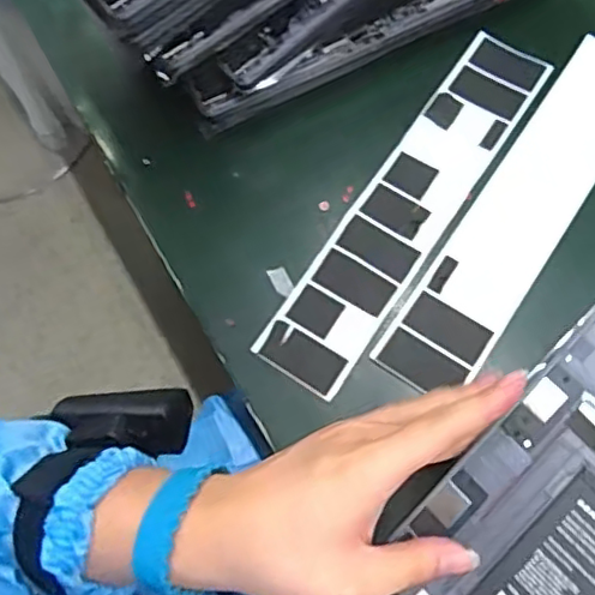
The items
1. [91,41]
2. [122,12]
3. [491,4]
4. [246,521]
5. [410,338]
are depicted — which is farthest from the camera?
[91,41]

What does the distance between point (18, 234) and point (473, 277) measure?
1.14 meters

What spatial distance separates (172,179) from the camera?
46.9cm

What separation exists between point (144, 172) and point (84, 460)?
196 mm

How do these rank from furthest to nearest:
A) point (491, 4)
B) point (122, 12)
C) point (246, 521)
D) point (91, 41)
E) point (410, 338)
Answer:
1. point (91, 41)
2. point (491, 4)
3. point (410, 338)
4. point (122, 12)
5. point (246, 521)

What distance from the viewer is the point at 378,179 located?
43.8 centimetres

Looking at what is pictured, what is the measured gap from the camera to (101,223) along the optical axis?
4.369 ft

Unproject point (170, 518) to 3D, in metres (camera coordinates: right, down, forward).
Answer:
(-0.054, 0.097, 0.324)

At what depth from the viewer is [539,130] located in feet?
1.40

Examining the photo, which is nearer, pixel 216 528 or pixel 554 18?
pixel 216 528

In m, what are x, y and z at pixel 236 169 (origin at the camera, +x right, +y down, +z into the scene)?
(-0.039, -0.085, 0.461)

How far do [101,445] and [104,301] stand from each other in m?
0.96

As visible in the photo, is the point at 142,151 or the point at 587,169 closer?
the point at 587,169

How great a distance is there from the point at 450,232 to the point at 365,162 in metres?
0.07

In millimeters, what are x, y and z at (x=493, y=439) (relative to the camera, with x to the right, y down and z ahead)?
(95, 68, 326)

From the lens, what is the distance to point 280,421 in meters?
0.40

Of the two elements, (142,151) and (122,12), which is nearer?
(122,12)

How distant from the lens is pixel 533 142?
0.42 meters

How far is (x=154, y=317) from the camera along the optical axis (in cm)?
126.6

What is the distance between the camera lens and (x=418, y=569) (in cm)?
31.1

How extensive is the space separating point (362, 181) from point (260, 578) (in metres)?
0.24

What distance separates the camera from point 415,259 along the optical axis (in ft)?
1.37

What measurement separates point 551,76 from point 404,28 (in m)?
0.10
